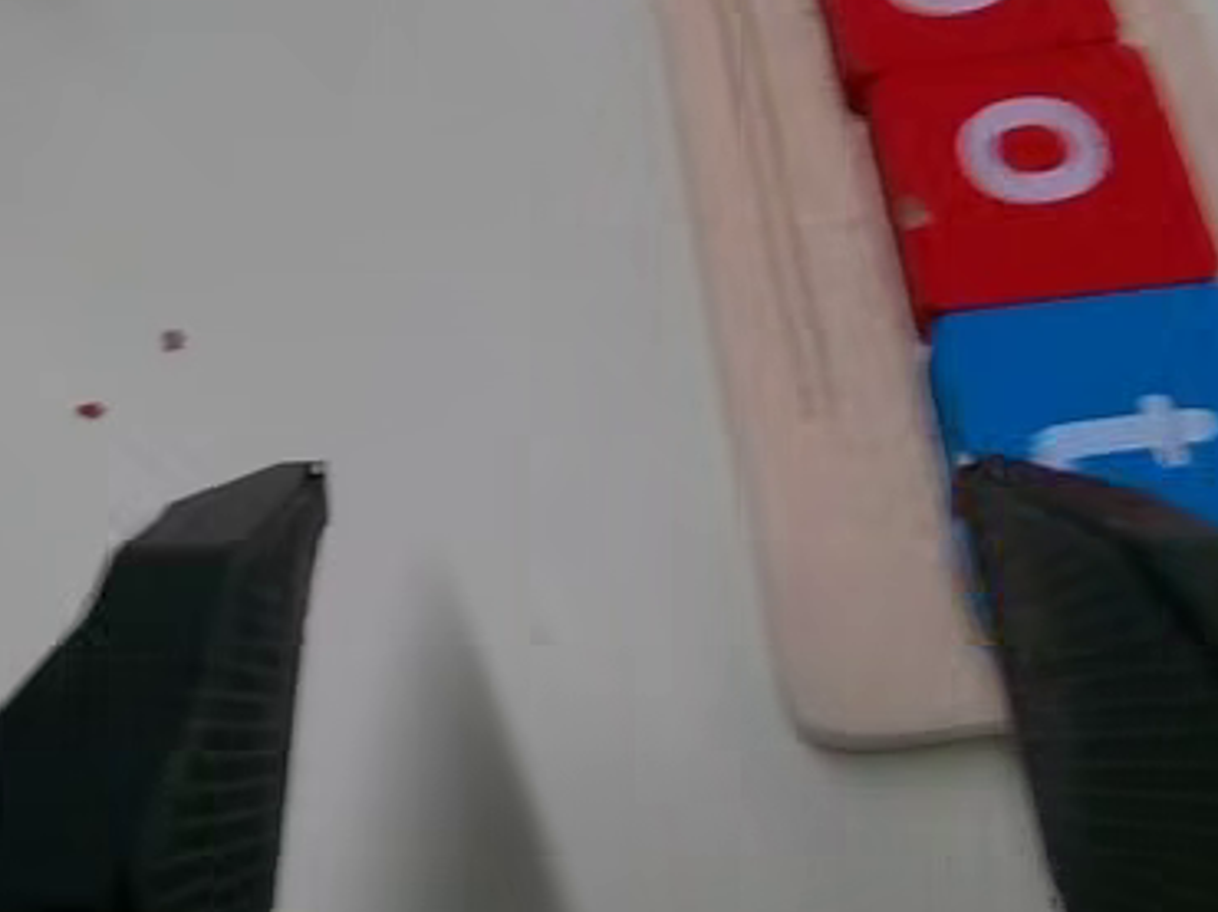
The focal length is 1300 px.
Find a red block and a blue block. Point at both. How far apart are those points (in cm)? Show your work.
Red block: at (1032, 169), depth ≈ 14.8 cm
Blue block: at (1134, 390), depth ≈ 13.5 cm
Gap in the image plane ≈ 2.6 cm
Depth gap = 14.8 - 13.5 = 1.3 cm
Total distance = sqrt(gap in the image plane^2 + depth gap^2) = sqrt(2.6^2 + 1.3^2) = 2.9 cm
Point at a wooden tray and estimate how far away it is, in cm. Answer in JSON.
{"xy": [883, 663], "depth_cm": 13.6}
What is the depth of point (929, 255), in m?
0.144
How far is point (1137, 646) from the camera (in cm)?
7.6
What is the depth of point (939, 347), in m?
0.140
